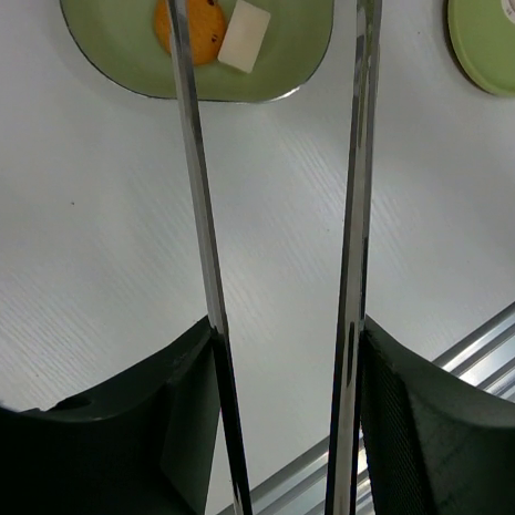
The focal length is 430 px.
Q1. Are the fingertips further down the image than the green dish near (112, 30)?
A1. Yes.

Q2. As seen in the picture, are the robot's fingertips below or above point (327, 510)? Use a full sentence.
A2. In the picture, the robot's fingertips are above point (327, 510).

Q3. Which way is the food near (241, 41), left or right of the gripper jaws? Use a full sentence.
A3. To bring the tool in line with the food near (241, 41), nudge it left.

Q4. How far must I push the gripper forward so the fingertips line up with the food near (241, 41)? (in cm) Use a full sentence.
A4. In the gripper's forward direction, the gap from the tips to the food near (241, 41) measures 17.8 cm.

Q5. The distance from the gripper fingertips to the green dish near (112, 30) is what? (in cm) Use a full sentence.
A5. The green dish near (112, 30) sits 20.1 cm from the gripper's fingertips.

